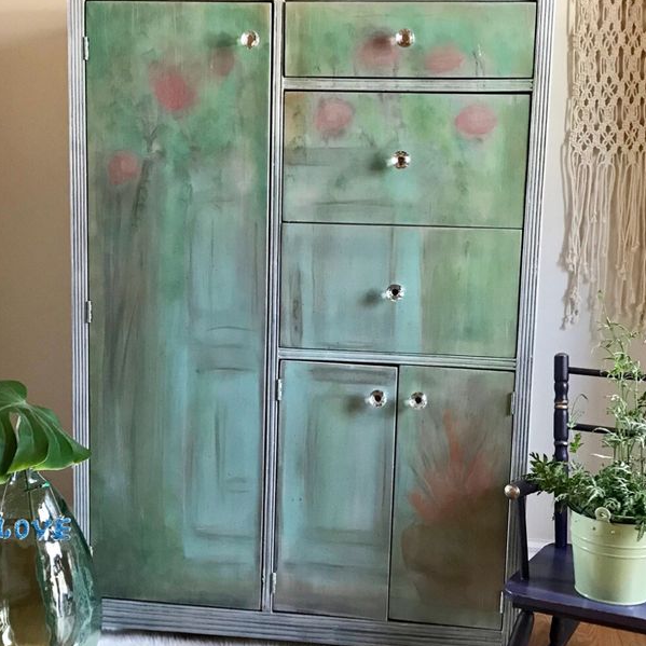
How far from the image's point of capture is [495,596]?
175 cm

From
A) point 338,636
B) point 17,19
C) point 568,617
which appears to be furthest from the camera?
point 17,19

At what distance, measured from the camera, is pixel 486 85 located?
1.62m

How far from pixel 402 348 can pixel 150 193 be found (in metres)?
0.63

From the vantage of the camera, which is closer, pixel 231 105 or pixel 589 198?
pixel 231 105

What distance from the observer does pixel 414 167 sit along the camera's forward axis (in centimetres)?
166

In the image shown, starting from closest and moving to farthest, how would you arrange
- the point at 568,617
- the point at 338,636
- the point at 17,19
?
1. the point at 568,617
2. the point at 338,636
3. the point at 17,19

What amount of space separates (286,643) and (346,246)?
0.93 m

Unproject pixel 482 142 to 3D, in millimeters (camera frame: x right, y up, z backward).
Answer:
(323, 365, -1636)

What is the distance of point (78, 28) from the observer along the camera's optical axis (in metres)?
1.69

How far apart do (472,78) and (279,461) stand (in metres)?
0.90

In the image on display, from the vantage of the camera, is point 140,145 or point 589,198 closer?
point 140,145

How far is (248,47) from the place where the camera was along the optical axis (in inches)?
65.3

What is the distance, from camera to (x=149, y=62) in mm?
1687

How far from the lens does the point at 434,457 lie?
67.8 inches

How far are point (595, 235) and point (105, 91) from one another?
125 cm

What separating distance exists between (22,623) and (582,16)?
1.89 meters

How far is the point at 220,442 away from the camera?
1.77 m

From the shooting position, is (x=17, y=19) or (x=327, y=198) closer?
(x=327, y=198)

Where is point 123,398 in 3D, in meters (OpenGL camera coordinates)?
(-0.44, -0.17, -1.78)

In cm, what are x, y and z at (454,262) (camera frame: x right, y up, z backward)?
(27, 13, -167)

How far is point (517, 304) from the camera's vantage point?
167 cm

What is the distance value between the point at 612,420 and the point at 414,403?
0.69m
